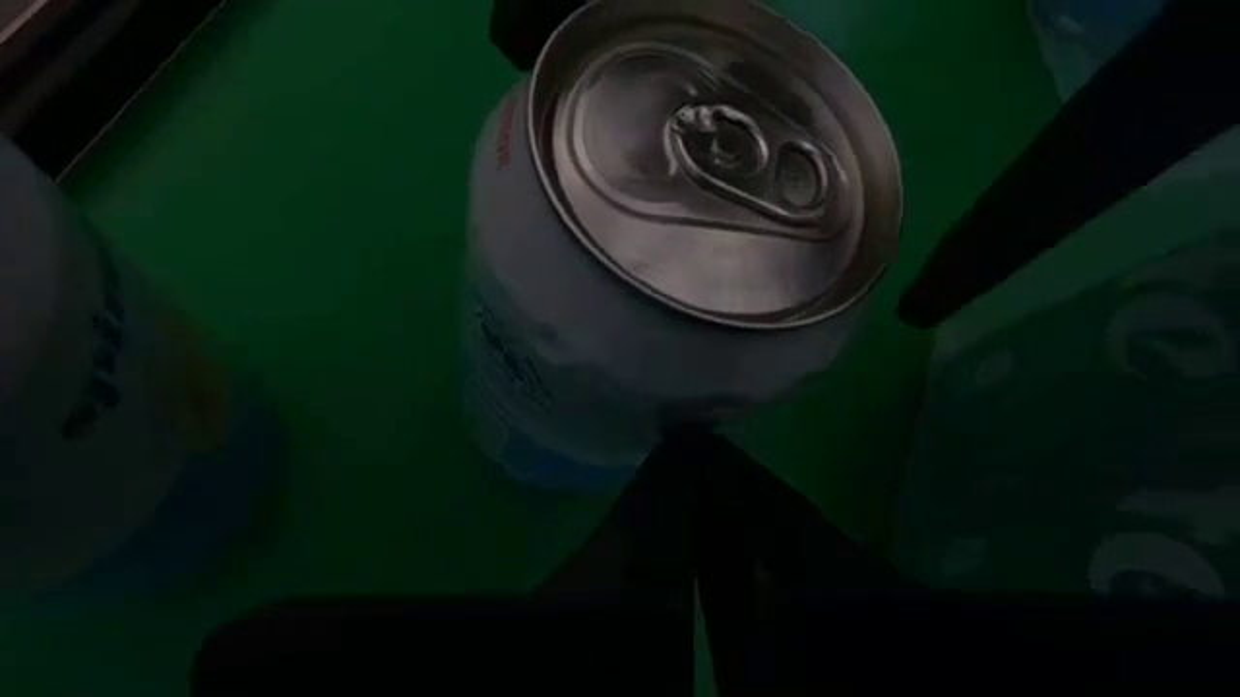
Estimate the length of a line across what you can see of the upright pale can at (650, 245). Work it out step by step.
Actual span ≈ 6.3 cm
Opposite edges: (467, 245), (896, 245)
Span in pixels = 896 − 467 = 429 px
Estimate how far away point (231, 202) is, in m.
0.185
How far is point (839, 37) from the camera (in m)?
0.266
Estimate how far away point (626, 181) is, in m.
0.080
